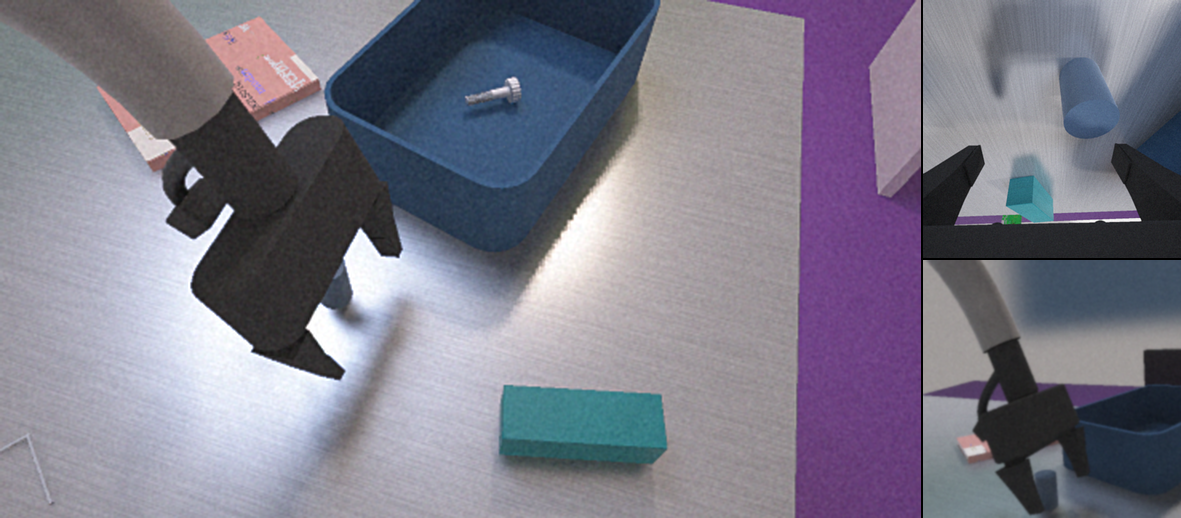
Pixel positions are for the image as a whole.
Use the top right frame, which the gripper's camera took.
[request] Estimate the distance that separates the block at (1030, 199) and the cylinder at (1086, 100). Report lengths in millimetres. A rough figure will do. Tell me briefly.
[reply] The block at (1030, 199) and the cylinder at (1086, 100) are 178 mm apart.
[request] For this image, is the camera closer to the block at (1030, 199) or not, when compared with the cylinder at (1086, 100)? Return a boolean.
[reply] false
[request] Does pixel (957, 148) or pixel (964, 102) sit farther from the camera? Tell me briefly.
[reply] Between pixel (964, 102) and pixel (957, 148), the one that lies farther from the camera is pixel (957, 148).
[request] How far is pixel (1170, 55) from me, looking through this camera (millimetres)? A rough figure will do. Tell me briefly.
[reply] The estimated depth of pixel (1170, 55) from the camera is 105 mm.
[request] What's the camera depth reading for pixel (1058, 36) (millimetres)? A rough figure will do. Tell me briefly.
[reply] From the lens, pixel (1058, 36) is about 95 mm away.
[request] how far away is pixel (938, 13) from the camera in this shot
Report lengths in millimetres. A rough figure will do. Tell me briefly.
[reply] The camera is separated from pixel (938, 13) by 84 mm.
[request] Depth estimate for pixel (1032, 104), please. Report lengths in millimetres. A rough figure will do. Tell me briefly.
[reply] The range from the camera to pixel (1032, 104) is 133 mm.
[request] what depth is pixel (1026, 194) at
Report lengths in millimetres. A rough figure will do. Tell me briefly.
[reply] In camera coordinates, pixel (1026, 194) has a depth of 215 mm.
